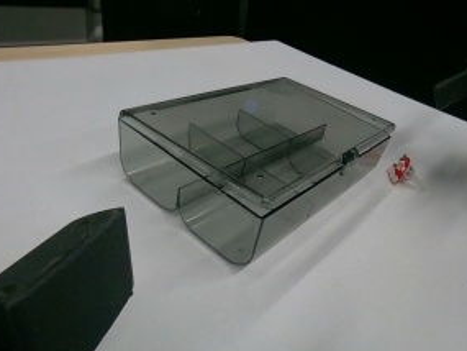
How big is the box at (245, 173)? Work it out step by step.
Real size ≈ 19.3 cm
Edges: (146, 194), (386, 145)
Size in pixels = sqrt((386 - 146)^2 + (194 - 145)^2) = 245 px
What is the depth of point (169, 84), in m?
0.399
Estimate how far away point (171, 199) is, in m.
0.226
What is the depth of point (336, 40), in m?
1.284
